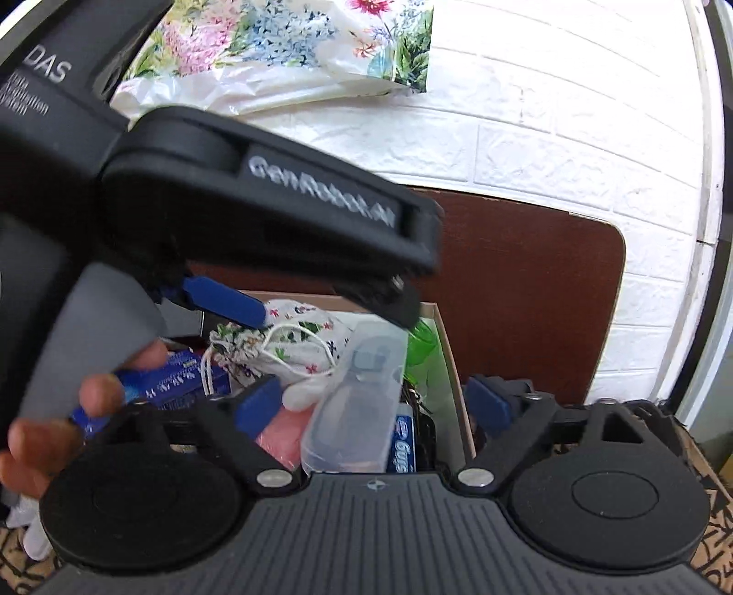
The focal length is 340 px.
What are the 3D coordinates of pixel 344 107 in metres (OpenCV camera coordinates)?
(-0.033, -0.199, 0.320)

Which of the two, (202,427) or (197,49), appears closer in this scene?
(202,427)

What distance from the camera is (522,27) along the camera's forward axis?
27.9cm

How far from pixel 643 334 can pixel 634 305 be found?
0.060 metres

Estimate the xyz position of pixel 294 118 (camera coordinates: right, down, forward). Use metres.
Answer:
(-0.087, -0.191, 0.323)

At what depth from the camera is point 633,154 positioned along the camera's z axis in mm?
321

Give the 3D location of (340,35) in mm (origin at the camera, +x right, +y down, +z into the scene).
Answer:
(-32, -233, 240)

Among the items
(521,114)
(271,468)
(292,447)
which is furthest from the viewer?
(521,114)

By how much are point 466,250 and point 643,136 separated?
0.314 m

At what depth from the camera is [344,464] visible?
0.483 ft

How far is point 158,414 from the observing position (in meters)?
0.075

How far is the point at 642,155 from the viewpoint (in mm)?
320

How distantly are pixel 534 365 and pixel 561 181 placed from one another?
217 mm

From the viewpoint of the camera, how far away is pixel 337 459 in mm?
150

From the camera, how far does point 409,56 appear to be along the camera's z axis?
260 mm

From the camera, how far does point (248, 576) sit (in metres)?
0.033

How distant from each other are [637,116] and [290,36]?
430 mm

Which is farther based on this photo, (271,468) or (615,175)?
(615,175)

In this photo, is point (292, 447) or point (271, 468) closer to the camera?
point (271, 468)

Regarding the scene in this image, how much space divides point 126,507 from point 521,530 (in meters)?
0.067

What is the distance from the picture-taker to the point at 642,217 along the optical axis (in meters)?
0.346

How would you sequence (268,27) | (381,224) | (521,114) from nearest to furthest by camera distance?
(381,224)
(268,27)
(521,114)

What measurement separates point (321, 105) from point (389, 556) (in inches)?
14.71
